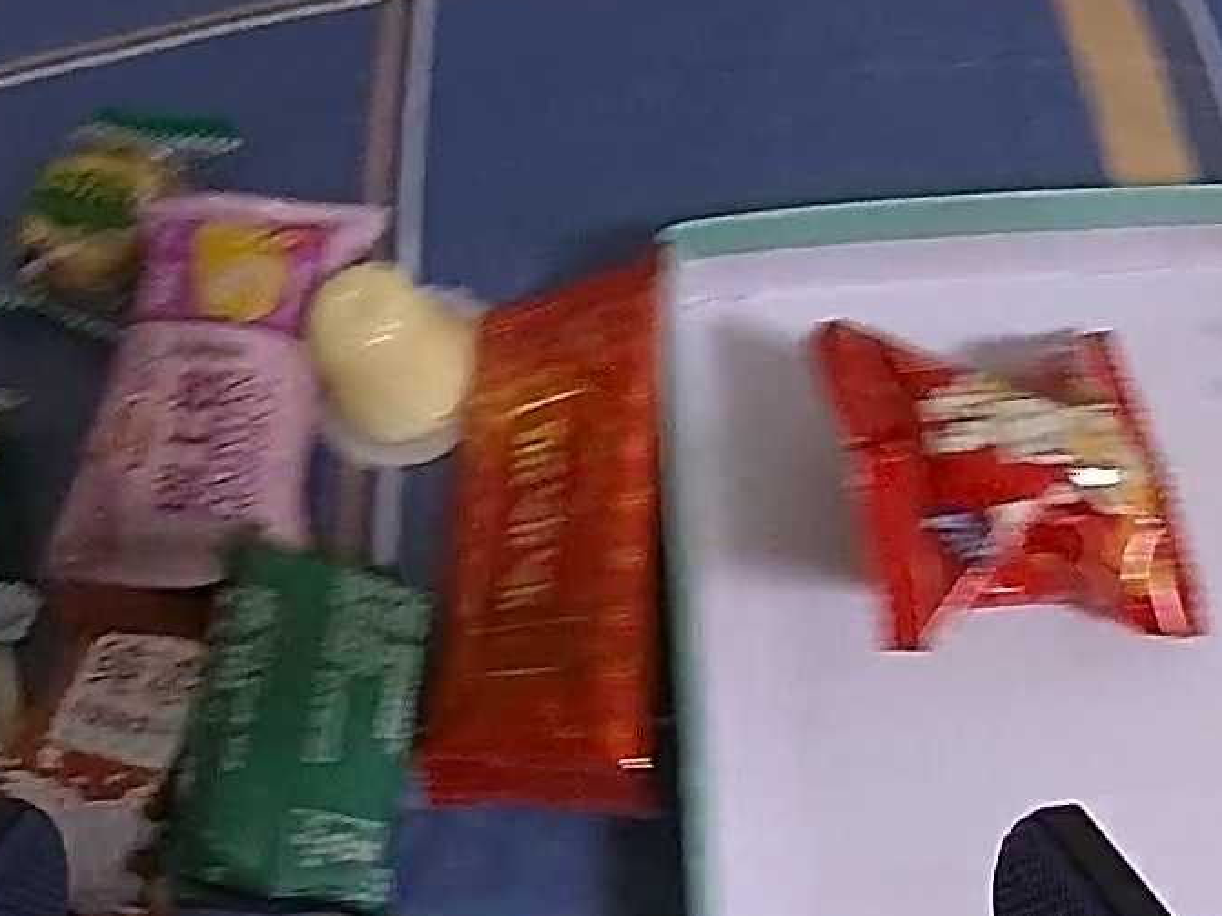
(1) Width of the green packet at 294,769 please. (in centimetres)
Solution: Roughly 4.5 centimetres
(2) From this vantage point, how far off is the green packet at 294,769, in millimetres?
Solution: Roughly 214 millimetres
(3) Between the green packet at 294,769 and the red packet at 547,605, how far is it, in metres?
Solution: Roughly 0.060 metres
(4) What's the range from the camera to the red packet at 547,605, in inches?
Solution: Roughly 8.7 inches
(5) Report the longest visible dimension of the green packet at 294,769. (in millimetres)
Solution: Roughly 70 millimetres
